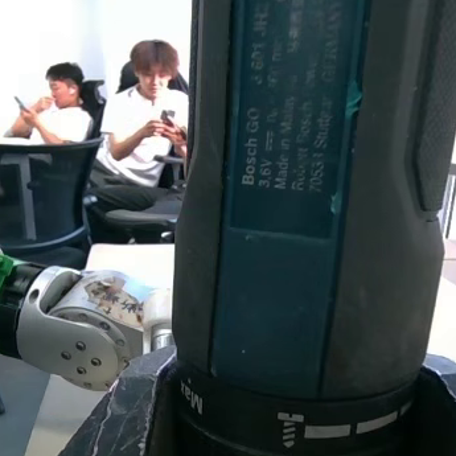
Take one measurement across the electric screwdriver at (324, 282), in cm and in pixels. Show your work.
True span ≈ 3.5 cm
Edges: (176, 269), (436, 292)
Span in the image = √((436 - 176)² + (292 - 269)²) = 261 px
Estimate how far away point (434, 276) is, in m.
0.068
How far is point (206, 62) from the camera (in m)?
0.061
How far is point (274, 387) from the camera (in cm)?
6.7
